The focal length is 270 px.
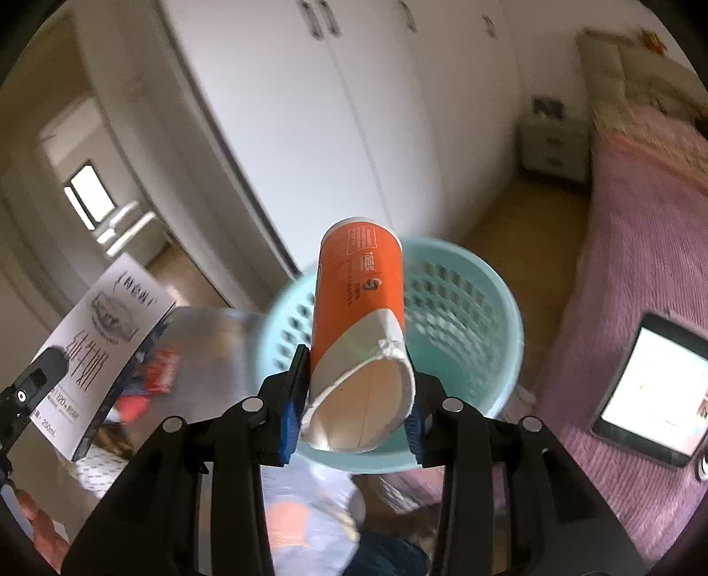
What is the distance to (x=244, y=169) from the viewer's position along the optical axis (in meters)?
0.484

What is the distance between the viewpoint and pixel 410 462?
15.6 cm

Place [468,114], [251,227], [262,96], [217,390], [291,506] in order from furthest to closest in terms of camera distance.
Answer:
[468,114] > [251,227] > [262,96] > [217,390] > [291,506]

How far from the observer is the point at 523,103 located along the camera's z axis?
141.3 cm

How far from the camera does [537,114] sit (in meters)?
1.340

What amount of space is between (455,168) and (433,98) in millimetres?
342

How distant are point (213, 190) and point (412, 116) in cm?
70.8

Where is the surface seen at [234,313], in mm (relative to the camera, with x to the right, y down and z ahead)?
(-163, 35, 347)

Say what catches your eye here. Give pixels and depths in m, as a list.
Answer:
- orange paper cup (359, 319): 0.093 m

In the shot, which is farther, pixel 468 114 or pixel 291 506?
pixel 468 114

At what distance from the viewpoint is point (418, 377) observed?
0.301 ft

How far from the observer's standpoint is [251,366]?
0.852 feet

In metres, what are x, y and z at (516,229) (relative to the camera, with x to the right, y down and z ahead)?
(0.880, -0.316, 1.267)

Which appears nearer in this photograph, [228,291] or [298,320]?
[298,320]

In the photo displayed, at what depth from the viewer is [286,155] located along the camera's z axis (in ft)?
1.768

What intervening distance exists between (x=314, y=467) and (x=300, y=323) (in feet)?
0.580

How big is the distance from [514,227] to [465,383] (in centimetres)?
124.3

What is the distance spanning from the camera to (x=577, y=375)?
29.7 cm
